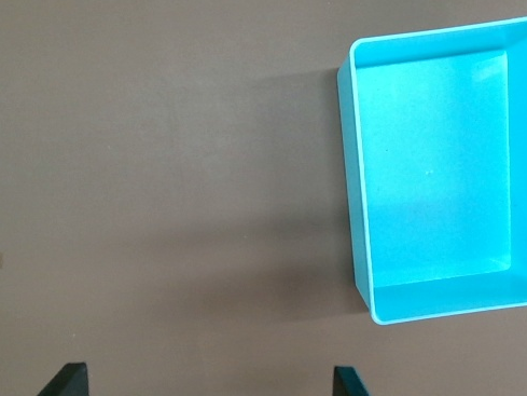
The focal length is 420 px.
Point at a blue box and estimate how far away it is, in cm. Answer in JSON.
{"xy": [458, 115], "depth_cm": 55.3}
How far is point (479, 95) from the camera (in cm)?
54.9
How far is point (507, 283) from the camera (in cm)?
55.0
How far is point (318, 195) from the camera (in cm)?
56.1
